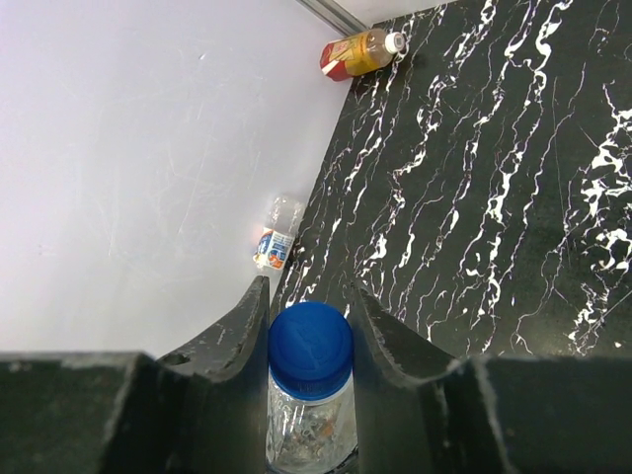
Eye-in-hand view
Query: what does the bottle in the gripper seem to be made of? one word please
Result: plastic
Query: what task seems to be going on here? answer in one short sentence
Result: the gripper seems to be picking up or holding a bottle.
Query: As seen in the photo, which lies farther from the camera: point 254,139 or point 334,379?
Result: Point 254,139
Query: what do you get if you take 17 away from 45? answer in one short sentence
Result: 45 minus 17 is 28.
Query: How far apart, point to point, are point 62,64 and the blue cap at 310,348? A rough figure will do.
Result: 65 cm
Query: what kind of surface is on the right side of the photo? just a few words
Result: dark marble-look surface with white veins
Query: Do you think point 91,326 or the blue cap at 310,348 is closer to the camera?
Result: The blue cap at 310,348
